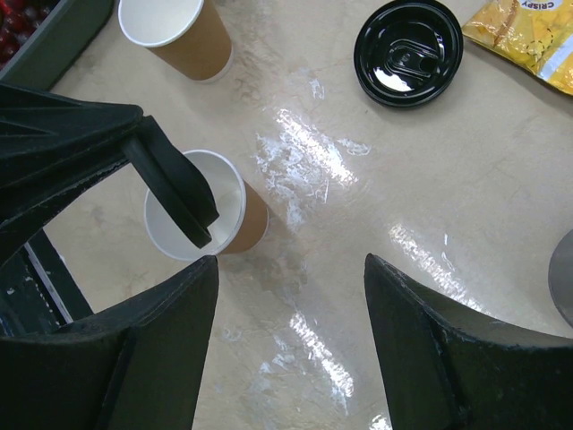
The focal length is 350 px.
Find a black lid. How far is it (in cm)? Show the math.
Location: (408, 49)
Endpoints: (354, 53), (462, 53)
Size in the image = 462 - 354 = 108 px
True size ≈ 8.9 cm
Depth = focal length * true size / size in the image = 350 * 8.9 / 108 = 28.8 cm
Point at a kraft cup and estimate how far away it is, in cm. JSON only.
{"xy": [183, 31], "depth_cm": 29.9}
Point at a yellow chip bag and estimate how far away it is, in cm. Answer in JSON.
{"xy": [530, 31], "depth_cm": 28.5}
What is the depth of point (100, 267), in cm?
39.7
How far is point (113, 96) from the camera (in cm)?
42.9
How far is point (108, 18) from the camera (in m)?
0.449
